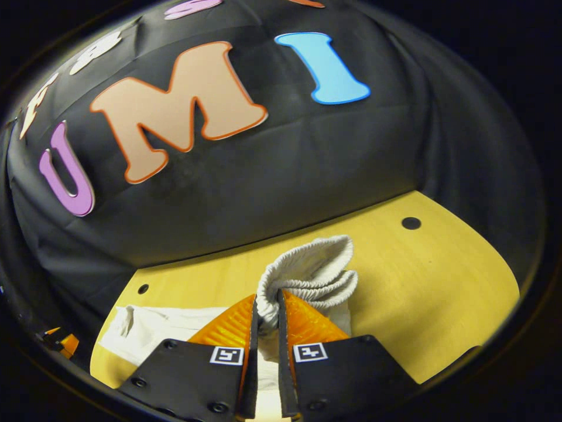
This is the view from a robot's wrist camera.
the spot at pixel (147,275) camera depth: 54.6 cm.
the spot at pixel (268,138) camera depth: 42.4 cm.
the spot at pixel (263,130) camera depth: 41.2 cm.
the spot at pixel (215,179) camera depth: 44.0 cm.
